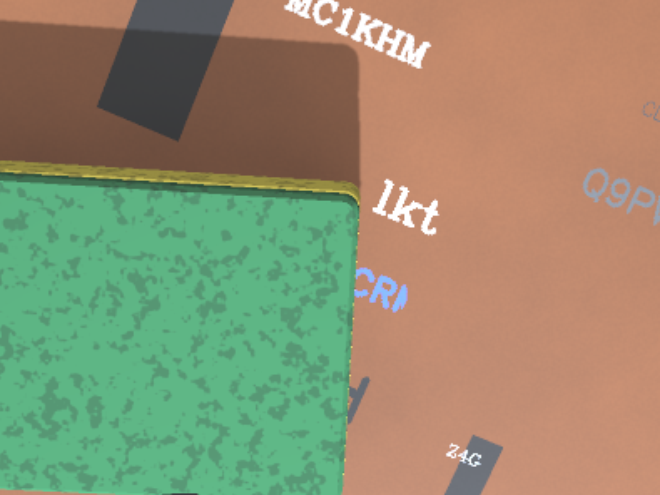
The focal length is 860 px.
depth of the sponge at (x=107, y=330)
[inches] The depth is 7 inches.
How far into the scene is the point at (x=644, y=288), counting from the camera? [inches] Depth: 7 inches.
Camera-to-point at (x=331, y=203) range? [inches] Depth: 6 inches.
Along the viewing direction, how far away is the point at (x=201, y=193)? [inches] That's 6 inches.
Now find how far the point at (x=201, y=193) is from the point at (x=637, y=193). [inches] Just about 4 inches.
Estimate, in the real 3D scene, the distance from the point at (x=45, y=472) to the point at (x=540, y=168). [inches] I'd say 5 inches.
